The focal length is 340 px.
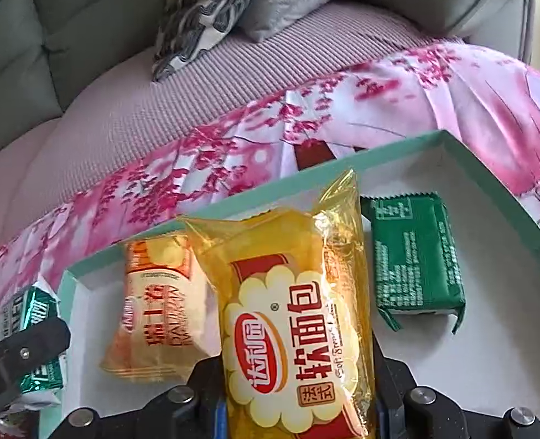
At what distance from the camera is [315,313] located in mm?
79

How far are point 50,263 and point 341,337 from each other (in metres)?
0.314

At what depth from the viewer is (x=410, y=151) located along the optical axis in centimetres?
20.4

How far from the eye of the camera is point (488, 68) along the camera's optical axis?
0.276m

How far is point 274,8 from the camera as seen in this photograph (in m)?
0.422

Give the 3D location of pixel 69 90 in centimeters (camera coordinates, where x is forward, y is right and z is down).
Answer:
(79.0, -56.8, -36.8)

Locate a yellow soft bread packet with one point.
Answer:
[296, 327]

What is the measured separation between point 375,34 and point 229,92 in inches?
8.48

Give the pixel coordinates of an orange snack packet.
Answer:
(153,310)

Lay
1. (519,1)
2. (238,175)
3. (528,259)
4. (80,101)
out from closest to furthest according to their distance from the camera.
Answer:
(528,259) < (238,175) < (519,1) < (80,101)

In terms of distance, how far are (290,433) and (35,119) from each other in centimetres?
105.9

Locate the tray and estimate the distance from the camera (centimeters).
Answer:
(500, 189), 15.5 centimeters

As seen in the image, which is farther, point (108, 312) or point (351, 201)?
point (108, 312)

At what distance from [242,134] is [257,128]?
1.5cm

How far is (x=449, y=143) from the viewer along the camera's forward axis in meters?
0.193

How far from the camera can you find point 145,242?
0.636 feet

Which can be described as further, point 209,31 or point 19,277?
point 209,31

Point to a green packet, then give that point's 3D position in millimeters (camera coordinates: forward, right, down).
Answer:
[416, 261], at (144, 66, 19)

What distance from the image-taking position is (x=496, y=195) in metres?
0.159

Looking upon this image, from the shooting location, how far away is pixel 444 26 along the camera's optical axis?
36.2cm

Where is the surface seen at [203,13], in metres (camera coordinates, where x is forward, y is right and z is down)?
(0.412, -0.098, -0.292)
